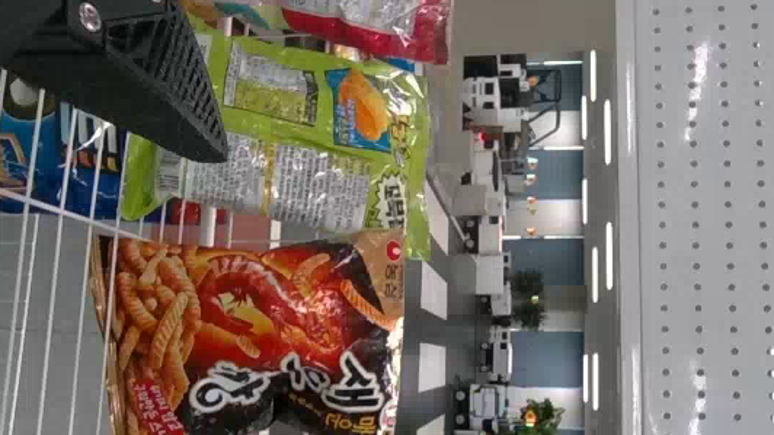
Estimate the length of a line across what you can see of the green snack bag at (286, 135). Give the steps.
Real span ≈ 12.9 cm
Endpoints: (276, 219), (298, 50)
Span in the image = sqrt((298 - 276)^2 + (219 - 50)^2) = 170 px
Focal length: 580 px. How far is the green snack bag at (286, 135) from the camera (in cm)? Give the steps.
Depth = focal length * real span / span in the image = 580 * 12.9 / 170 = 44.0 cm
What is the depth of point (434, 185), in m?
6.345
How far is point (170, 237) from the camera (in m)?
0.469
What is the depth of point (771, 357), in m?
0.409
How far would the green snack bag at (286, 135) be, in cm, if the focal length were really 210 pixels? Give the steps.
Depth = focal length * real span / span in the image = 210 * 12.9 / 170 = 15.9 cm
